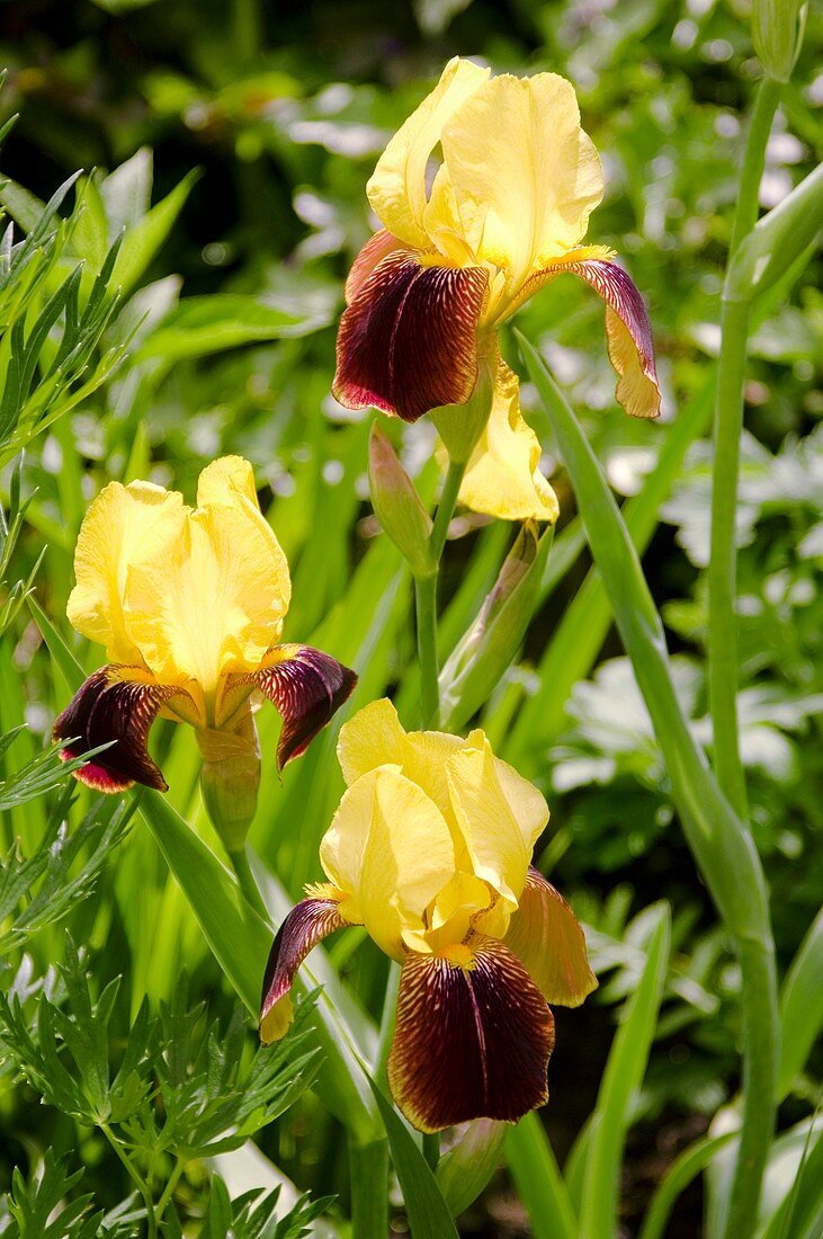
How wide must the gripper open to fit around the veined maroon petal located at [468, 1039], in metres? Probably around 0.048 metres.
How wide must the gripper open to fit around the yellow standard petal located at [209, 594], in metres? Probably around 0.044 metres.
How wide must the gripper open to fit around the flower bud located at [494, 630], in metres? Probably around 0.015 metres.
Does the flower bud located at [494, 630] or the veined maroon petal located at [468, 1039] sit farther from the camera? Probably the flower bud.
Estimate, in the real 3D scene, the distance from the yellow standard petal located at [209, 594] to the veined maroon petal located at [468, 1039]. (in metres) About 0.142 metres apart.
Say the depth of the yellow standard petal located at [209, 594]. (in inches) Roughly 21.3 inches.
